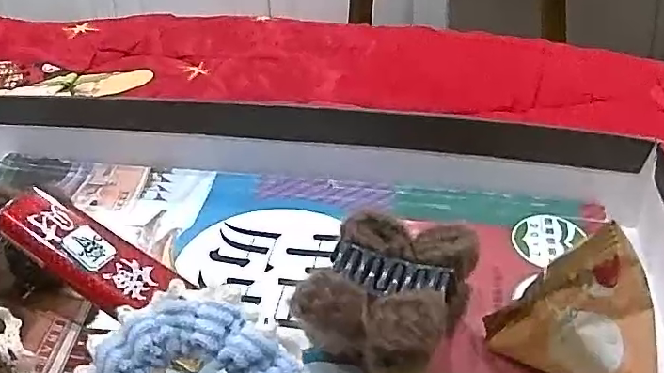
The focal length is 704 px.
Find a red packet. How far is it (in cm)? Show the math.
Pixel: (86, 250)
Edges: (66, 285), (104, 226)
Size in the image = √((104 - 66)² + (285 - 226)²) = 70 px
Actual size ≈ 2.3 cm
Distance from the camera = focal length · actual size / size in the image = 704 · 2.3 / 70 = 23.1 cm
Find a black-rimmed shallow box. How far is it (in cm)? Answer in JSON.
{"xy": [293, 119], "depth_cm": 27.5}
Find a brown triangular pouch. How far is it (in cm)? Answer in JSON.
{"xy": [585, 330], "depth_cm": 17.1}
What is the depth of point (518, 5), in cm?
118.5
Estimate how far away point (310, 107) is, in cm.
27.1
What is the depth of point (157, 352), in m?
0.151
